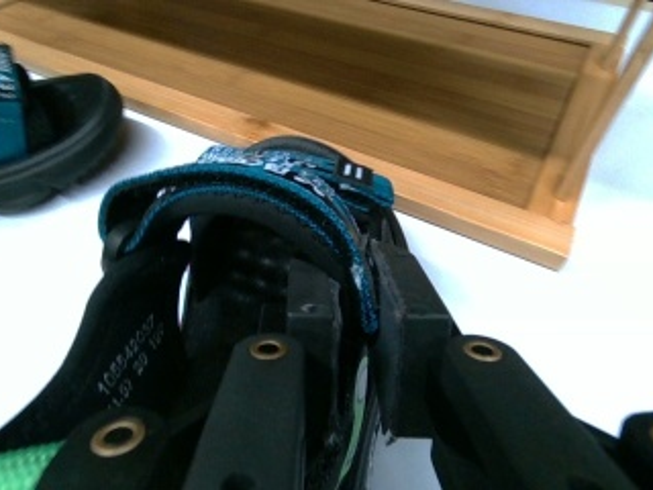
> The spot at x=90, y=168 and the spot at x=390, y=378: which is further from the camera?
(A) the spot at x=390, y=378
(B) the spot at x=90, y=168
B
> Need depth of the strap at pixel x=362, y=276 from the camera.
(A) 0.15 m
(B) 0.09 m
B
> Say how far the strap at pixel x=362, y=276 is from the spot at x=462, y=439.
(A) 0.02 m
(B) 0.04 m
B
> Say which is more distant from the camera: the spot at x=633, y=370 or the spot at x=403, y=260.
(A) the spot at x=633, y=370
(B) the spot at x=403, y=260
A
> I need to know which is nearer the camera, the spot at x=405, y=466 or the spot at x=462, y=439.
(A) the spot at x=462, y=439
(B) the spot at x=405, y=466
A
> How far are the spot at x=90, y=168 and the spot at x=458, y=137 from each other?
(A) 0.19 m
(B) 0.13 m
A
